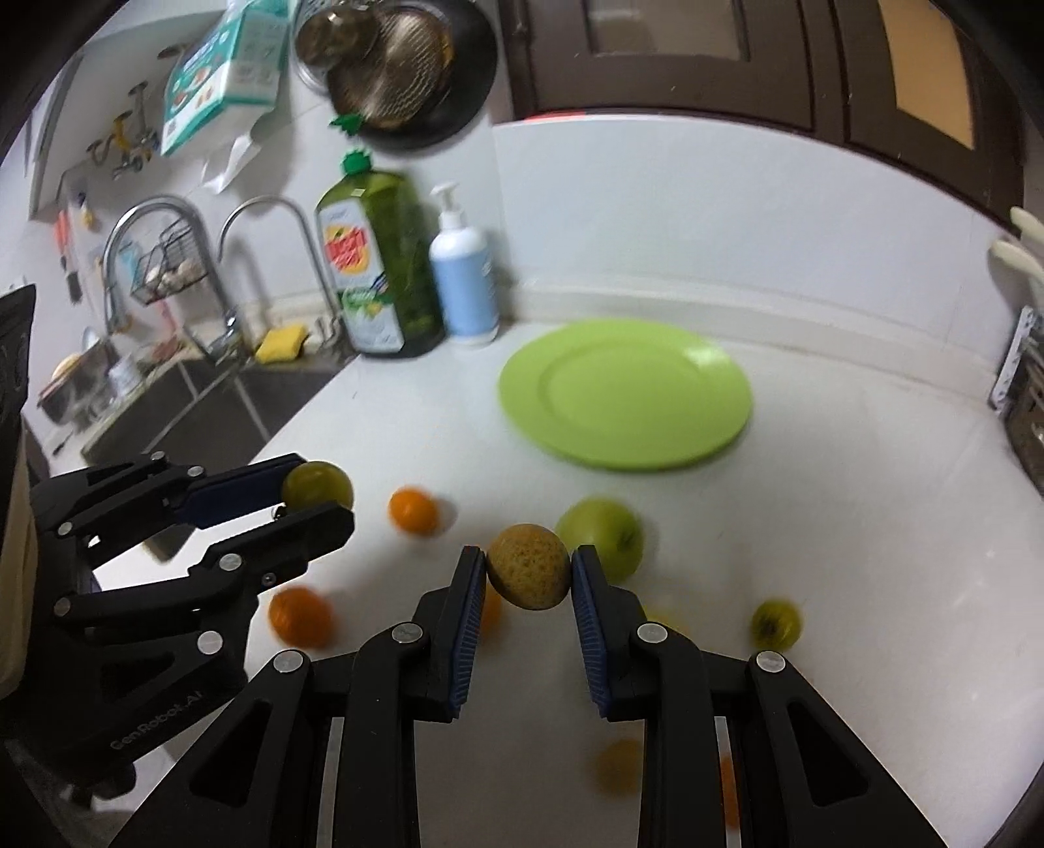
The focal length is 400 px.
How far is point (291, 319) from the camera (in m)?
0.617
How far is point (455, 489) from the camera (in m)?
0.291
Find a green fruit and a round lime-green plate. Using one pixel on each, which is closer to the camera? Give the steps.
Green fruit: pixel (599, 522), depth ~ 20.1 cm
Round lime-green plate: pixel (636, 396), depth ~ 34.2 cm
Compare the depths: 20.1 < 34.2
Answer: green fruit
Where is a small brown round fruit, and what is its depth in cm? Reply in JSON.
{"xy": [530, 575], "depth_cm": 11.2}
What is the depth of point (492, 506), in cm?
27.5
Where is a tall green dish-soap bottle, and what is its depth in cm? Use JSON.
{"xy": [371, 225], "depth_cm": 33.7}
